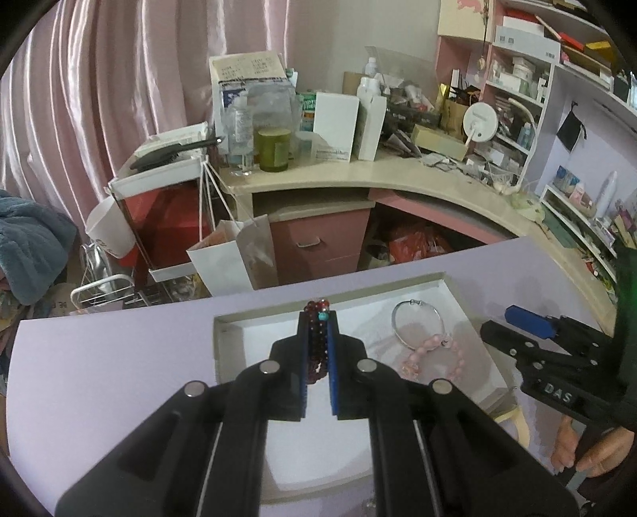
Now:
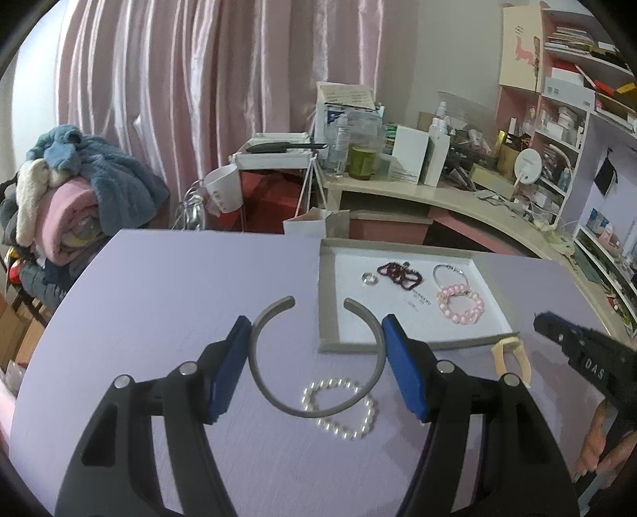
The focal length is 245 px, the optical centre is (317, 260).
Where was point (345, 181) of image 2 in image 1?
[254, 180]
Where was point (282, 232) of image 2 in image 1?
[189, 261]
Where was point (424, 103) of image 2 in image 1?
[348, 63]
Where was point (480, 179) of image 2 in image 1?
[425, 142]
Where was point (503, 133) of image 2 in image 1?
[444, 87]
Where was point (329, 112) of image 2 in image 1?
[226, 93]
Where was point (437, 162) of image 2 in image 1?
[372, 130]
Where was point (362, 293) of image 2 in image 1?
hidden
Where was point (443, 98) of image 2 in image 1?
[371, 53]
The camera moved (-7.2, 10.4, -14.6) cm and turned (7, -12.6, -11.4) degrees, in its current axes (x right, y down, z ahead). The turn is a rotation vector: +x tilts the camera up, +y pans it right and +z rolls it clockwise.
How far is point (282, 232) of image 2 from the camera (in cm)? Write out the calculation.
Match in image 1: (189, 261)
Lens distortion: too large to triangulate
Estimated depth ≈ 74.0 cm
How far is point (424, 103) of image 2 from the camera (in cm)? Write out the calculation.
Match in image 1: (348, 63)
Lens distortion: too large to triangulate
Estimated depth ≈ 86.9 cm
